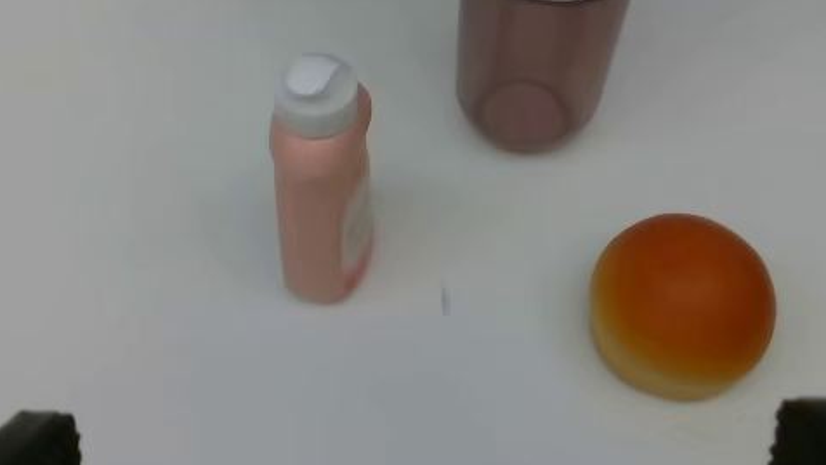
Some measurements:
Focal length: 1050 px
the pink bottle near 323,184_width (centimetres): 3.5
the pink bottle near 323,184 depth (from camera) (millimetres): 351
